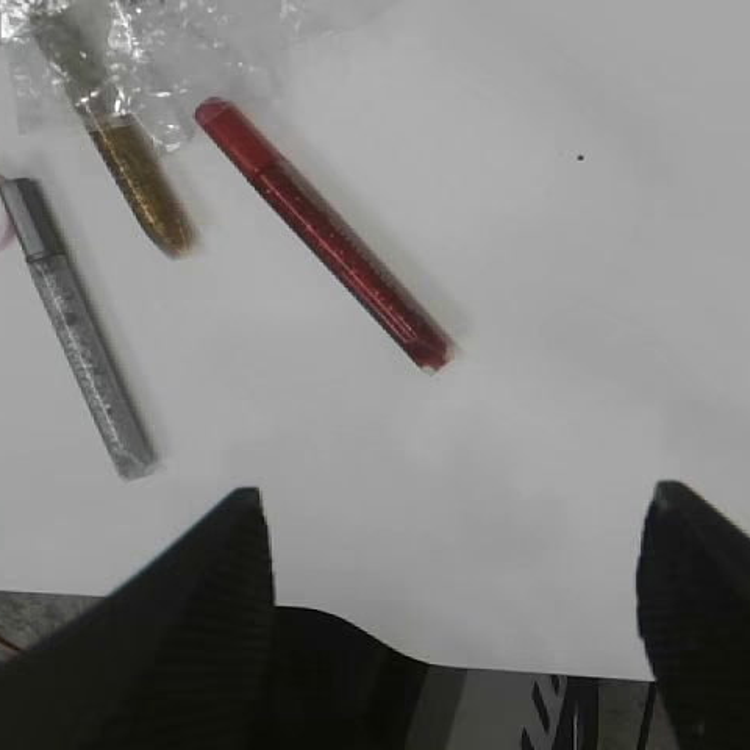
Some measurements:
Sighting down the gripper, is the red glue stick at pixel (322, 235) within 2 cm of that line? (Y/N) -> N
What's the along-axis gap between the gripper tips and the red glue stick at pixel (322, 235)? -> about 17.5 cm
